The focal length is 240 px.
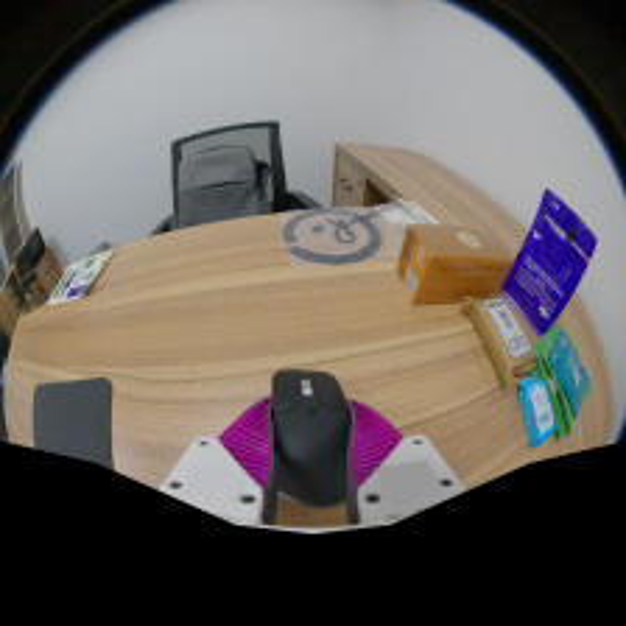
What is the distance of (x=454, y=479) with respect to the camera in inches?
2.48

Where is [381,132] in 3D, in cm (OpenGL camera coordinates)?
(42.3, 111.3, -116.8)

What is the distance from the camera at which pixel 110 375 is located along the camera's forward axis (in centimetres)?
20.6

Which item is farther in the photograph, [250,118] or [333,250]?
[250,118]

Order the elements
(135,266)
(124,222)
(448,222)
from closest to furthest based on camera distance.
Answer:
1. (135,266)
2. (448,222)
3. (124,222)

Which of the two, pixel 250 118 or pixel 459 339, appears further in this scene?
pixel 250 118

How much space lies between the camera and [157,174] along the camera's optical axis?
1.122 meters

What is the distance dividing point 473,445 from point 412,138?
1.478 meters

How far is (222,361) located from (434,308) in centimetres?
25.5

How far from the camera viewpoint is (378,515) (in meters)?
0.054

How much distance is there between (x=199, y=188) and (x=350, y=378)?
75.7 centimetres

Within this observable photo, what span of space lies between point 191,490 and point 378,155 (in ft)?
3.592

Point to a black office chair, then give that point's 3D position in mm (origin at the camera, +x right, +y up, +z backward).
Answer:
(278, 169), at (-127, 514, -768)

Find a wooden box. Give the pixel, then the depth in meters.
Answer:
(456, 266), 0.241 meters

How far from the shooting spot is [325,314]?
0.898ft

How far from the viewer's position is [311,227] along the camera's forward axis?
39.4 cm

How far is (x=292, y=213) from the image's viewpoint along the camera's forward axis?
42.7cm

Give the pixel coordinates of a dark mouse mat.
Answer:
(76,415)

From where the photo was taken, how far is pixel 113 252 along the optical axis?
0.371 metres

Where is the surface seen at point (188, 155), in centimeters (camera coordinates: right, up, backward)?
(-46.3, 58.3, -67.6)

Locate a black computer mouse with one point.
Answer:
[308, 434]

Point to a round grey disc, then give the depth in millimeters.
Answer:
(336, 236), 377 millimeters

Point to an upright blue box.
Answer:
[551,258]
